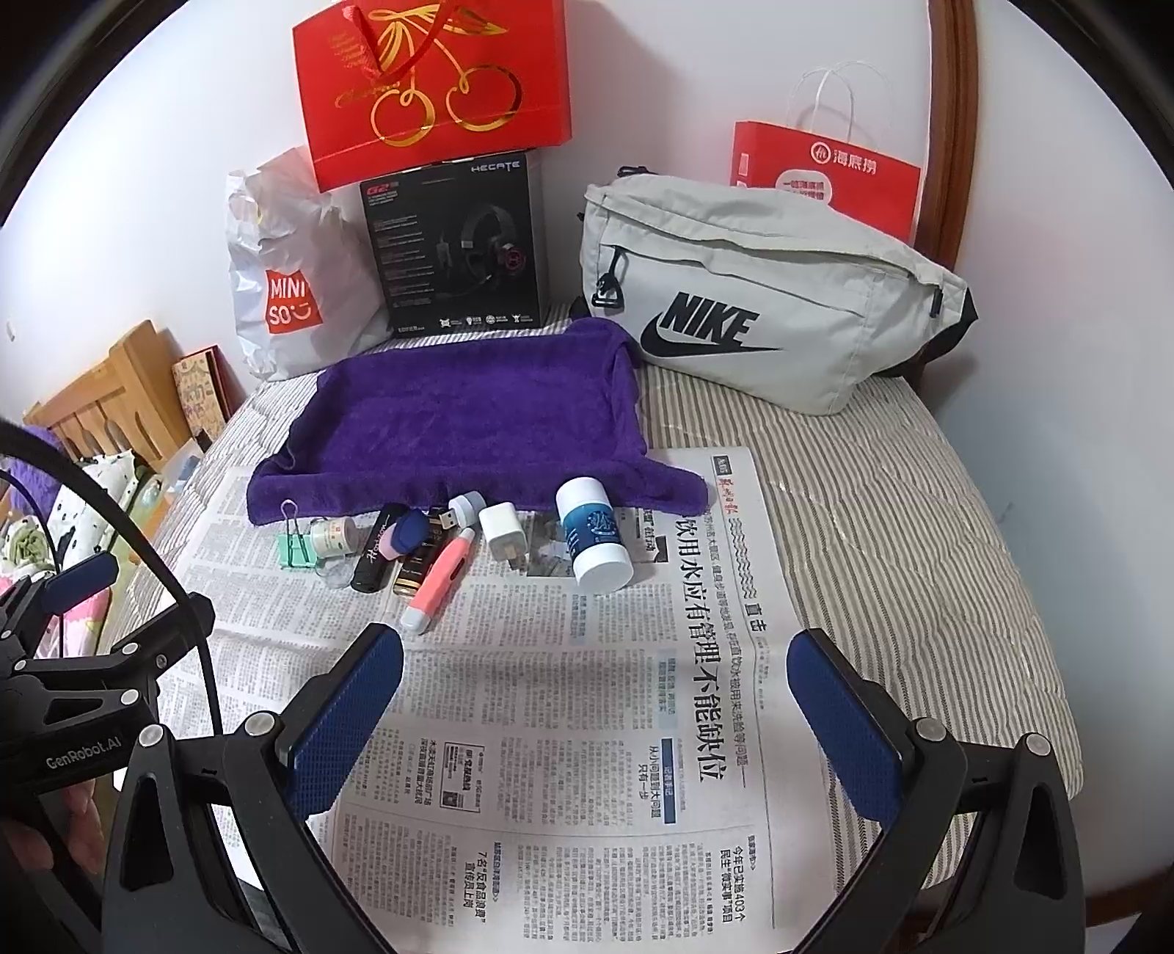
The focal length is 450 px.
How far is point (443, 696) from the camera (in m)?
0.235
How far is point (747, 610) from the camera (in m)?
0.271
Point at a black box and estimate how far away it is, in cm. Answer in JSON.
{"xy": [458, 243], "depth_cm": 45.8}
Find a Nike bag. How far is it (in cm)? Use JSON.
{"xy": [764, 293], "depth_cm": 36.1}
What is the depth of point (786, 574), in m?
0.291
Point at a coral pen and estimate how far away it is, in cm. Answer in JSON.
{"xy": [450, 561], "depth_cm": 29.5}
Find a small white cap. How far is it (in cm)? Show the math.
Pixel: (605, 571)
Edge pixels: (576, 578), (630, 560)
Size in pixels = sqrt((630 - 576)^2 + (578 - 560)^2) = 57 px
Real size: about 3.4 cm
Depth = focal length * real size / size in pixels = 450 * 3.4 / 57 = 26.8 cm
